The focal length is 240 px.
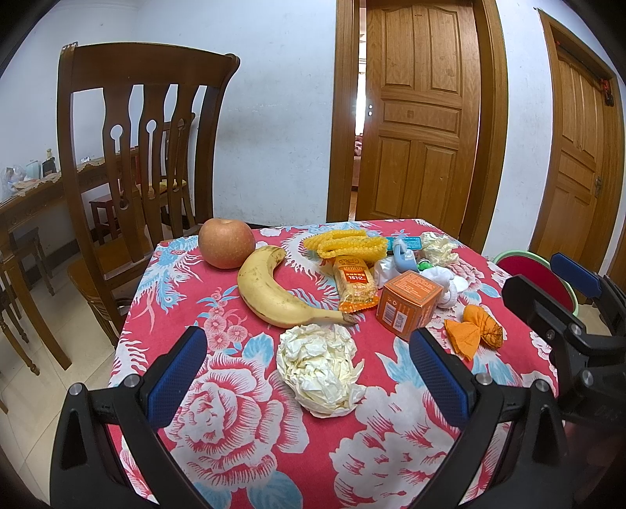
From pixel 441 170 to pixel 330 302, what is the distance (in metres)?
1.482

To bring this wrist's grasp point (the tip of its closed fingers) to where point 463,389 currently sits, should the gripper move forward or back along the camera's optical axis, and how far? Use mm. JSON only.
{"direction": "back", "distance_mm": 71}

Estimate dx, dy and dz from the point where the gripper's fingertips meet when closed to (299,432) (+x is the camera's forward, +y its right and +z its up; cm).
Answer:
(0.2, -0.7, -8.4)

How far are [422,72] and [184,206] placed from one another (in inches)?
73.98

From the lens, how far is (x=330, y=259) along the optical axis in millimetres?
323

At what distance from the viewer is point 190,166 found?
152.6cm

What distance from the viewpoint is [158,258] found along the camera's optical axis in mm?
321

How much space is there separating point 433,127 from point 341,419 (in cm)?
163.7

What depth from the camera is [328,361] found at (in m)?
0.146

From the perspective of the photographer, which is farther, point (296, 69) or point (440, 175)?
point (440, 175)

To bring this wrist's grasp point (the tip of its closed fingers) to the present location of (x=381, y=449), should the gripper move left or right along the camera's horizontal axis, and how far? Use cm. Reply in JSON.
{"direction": "right", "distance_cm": 4.9}

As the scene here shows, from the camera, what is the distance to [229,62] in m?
0.380

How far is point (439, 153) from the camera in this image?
1281mm

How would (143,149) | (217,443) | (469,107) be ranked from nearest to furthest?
(217,443) < (143,149) < (469,107)

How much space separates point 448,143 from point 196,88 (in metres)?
1.452

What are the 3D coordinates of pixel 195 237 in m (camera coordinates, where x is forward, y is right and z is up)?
(0.390, -0.201, 0.038)

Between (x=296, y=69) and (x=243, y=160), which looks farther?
(x=243, y=160)

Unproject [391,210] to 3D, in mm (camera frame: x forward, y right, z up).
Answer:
(1647, 590, 348)

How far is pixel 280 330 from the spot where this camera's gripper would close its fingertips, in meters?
0.101

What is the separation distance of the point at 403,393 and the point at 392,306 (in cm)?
8.2

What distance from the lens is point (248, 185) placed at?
1495 millimetres

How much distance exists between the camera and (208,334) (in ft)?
0.681

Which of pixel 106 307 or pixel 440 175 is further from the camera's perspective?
pixel 440 175

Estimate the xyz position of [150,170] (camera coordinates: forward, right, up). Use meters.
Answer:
(0.391, -0.327, 0.183)

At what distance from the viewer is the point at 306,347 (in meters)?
0.147

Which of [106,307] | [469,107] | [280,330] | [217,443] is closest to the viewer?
[217,443]

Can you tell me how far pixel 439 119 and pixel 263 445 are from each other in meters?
1.693
